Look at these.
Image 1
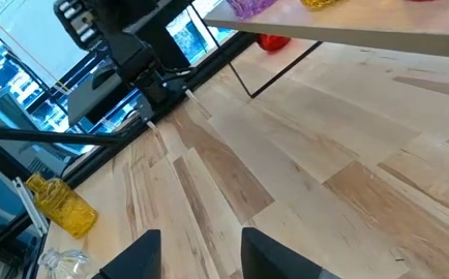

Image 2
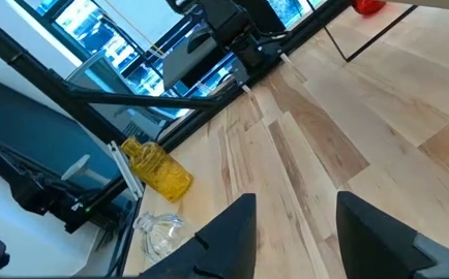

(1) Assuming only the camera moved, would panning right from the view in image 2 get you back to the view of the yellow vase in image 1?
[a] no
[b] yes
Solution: b
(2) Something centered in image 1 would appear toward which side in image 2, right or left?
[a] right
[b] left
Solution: a
